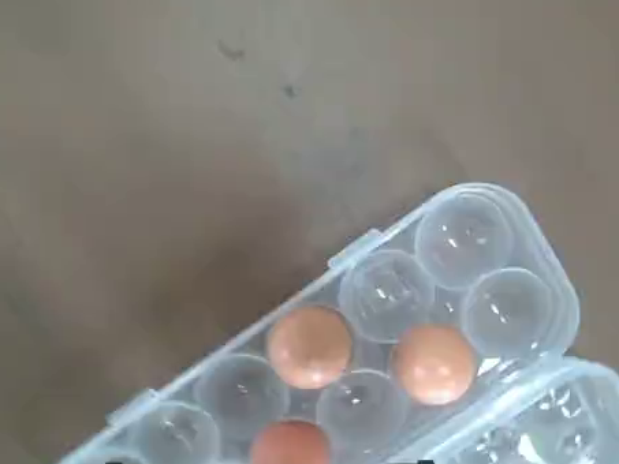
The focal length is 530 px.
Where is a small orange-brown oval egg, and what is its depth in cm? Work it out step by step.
Position in the image: (309, 343)
Edges: (267, 347), (351, 347)
Apparent size = 351 - 267 = 84 px
Actual size: about 4.3 cm
Depth = focal length * actual size / apparent size = 530 * 4.3 / 84 = 27.1 cm
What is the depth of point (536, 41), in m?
0.273
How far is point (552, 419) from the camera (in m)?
0.317
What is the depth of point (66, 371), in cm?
30.9
